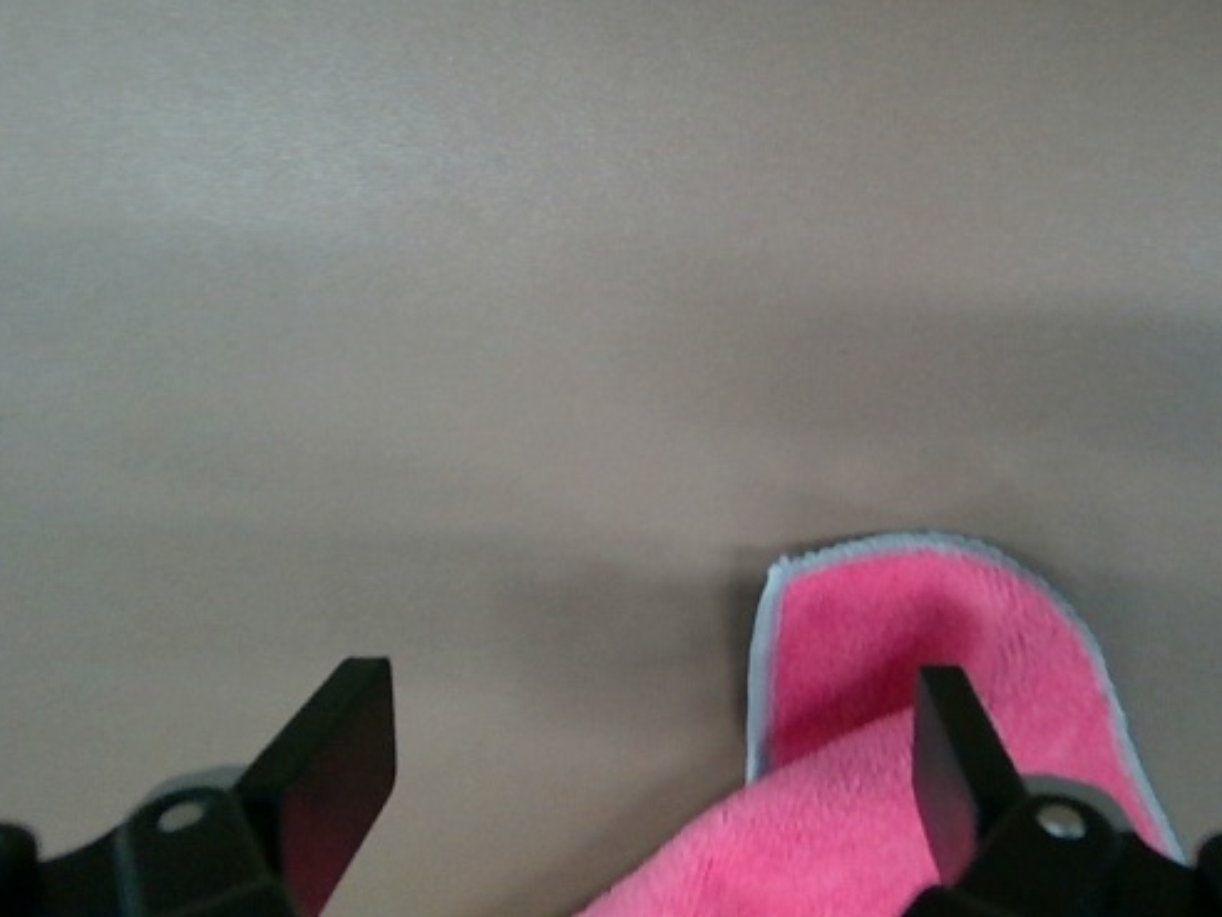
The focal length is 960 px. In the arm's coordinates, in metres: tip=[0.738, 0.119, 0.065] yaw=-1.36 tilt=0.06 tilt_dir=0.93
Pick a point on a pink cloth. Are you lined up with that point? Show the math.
Pink cloth: pixel (815, 846)
Going straight down, the gripper lands at: (689, 570)
Offset right in the image ≈ 0.029 m
Offset up in the image ≈ -0.061 m
Image right, in the arm's axes = (cos(yaw), sin(yaw)) = (cos(-1.36), sin(-1.36)) = (0.209, -0.978)
Image up, in the arm's axes = (-sin(yaw), cos(yaw)) = (0.978, 0.209)
Move = offset right * image right + offset up * image up = 0.029 * (0.209, -0.978) + (-0.061) * (0.978, 0.209) = (-0.054, -0.041) m
New position = tip + move = (0.738, 0.119) + (-0.054, -0.041) = (0.684, 0.078) m
Length of the move = sqrt((-0.054)^2 + (-0.041)^2) = 0.068 m
Lined up (within 0.02 m)? 0.068 >= 0.02, so no
